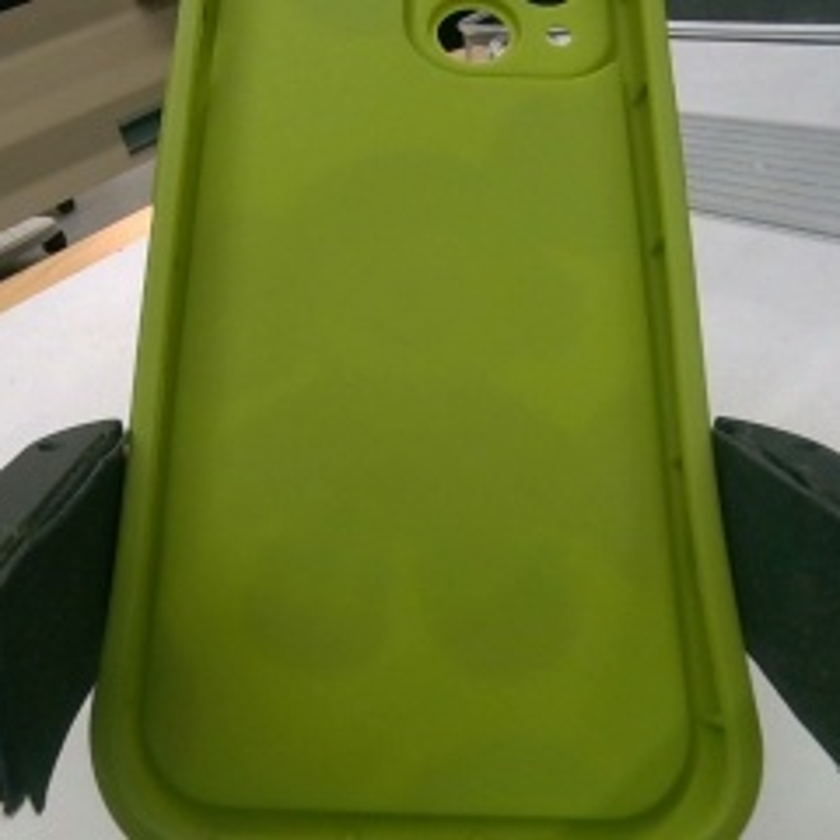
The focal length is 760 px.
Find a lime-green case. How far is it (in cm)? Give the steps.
Location: (428, 656)
Edges: (134, 420), (705, 420)
Apparent size = 705 - 134 = 571 px
Physical size ≈ 6.7 cm
Depth = focal length * physical size / apparent size = 760 * 6.7 / 571 = 8.9 cm
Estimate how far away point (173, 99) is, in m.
0.106
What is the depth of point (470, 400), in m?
0.095
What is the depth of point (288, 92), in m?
0.111
